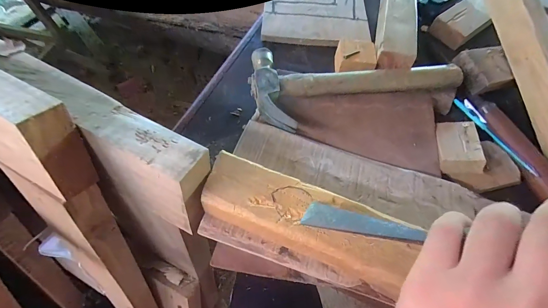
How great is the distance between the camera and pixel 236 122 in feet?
1.190

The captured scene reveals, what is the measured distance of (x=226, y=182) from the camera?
0.788 ft

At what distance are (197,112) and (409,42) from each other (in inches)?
12.04

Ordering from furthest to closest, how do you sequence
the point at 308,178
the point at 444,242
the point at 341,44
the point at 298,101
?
1. the point at 341,44
2. the point at 298,101
3. the point at 308,178
4. the point at 444,242

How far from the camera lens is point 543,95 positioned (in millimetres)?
352

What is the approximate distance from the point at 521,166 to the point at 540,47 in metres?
0.165

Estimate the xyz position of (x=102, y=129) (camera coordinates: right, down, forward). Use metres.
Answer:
(-0.138, -0.020, 0.221)

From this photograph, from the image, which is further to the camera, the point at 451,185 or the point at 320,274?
the point at 451,185

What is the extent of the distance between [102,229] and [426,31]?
0.566 m

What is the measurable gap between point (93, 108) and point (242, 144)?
140mm

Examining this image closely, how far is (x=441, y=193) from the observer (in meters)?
0.292

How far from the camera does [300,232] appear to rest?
0.735 feet

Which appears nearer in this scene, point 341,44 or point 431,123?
point 431,123

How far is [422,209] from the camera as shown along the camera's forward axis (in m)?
0.283

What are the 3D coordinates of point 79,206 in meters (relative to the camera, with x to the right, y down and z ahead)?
(-0.184, 0.050, 0.259)

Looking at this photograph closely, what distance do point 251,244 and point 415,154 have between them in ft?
0.731

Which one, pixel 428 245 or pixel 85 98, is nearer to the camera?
pixel 428 245

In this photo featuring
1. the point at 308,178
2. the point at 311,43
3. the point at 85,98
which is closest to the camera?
the point at 85,98

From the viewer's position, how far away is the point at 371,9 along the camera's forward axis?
48.1 centimetres

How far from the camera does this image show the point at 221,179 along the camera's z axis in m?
0.241

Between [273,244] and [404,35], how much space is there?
1.105 ft

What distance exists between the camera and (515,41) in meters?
0.383

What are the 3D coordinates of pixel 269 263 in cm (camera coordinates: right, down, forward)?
(-0.5, 10.5, 26.2)
